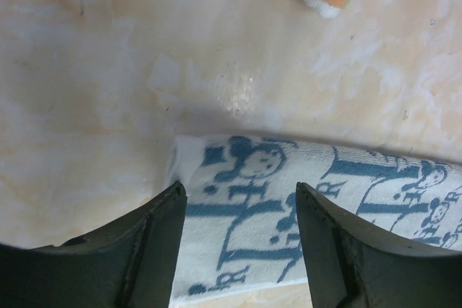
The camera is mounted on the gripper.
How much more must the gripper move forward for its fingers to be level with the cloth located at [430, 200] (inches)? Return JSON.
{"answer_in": 1.9}
